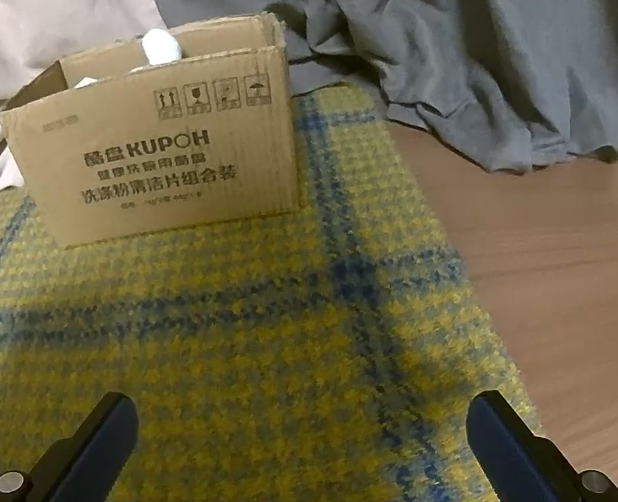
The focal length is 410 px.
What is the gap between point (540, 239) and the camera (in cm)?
33.0

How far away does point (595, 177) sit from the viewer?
407 mm

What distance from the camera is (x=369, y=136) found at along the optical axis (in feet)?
1.500

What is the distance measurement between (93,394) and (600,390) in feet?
1.129

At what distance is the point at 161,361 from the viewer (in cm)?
25.1

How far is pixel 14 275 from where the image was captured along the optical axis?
1.059 feet

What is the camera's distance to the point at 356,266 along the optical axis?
305 millimetres

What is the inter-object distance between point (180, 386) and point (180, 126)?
18.3 centimetres

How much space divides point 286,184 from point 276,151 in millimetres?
33

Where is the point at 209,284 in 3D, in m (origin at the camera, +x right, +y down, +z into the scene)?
(-0.074, 0.025, 0.301)

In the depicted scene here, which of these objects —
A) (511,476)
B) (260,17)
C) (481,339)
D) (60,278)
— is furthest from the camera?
(260,17)

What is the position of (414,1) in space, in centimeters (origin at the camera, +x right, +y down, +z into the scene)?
(13.6, -32.1, 44.2)

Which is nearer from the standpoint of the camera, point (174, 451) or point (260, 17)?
point (174, 451)

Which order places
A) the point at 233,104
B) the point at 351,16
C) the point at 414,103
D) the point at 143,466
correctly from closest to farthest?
the point at 143,466 → the point at 233,104 → the point at 351,16 → the point at 414,103

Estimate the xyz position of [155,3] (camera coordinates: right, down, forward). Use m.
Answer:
(-0.208, -0.346, 0.462)

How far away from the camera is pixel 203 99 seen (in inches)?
10.62

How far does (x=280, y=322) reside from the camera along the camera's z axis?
0.271 metres

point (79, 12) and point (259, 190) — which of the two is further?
point (79, 12)

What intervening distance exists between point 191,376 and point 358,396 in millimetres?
105

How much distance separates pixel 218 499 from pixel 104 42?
52.7cm

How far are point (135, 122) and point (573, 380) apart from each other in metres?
0.358

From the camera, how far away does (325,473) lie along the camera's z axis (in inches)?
7.63

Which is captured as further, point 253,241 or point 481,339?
point 253,241
